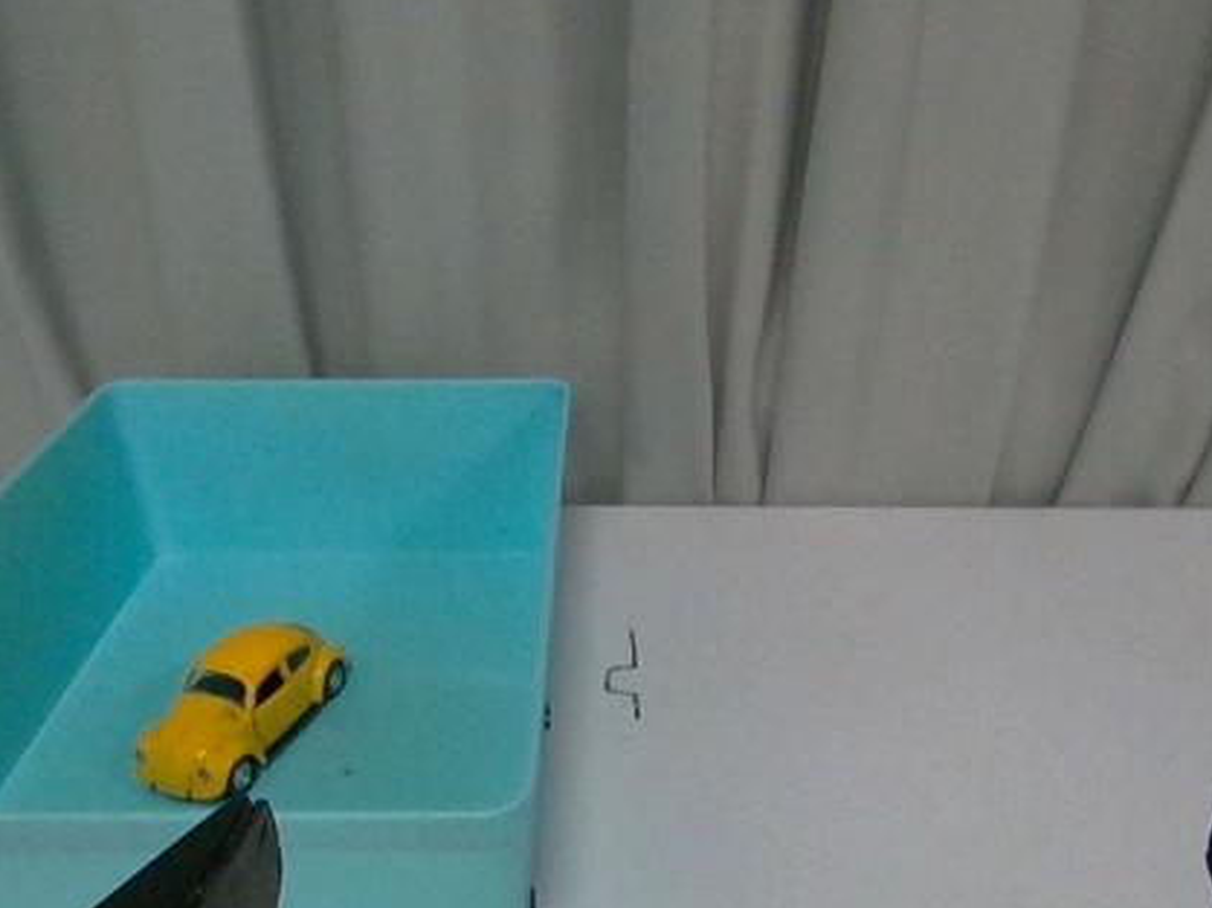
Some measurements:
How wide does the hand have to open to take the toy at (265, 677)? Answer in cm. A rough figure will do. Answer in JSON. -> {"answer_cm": 5}
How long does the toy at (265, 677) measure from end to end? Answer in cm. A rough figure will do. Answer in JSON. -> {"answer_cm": 9}
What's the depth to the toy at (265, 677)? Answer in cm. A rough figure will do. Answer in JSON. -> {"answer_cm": 46}
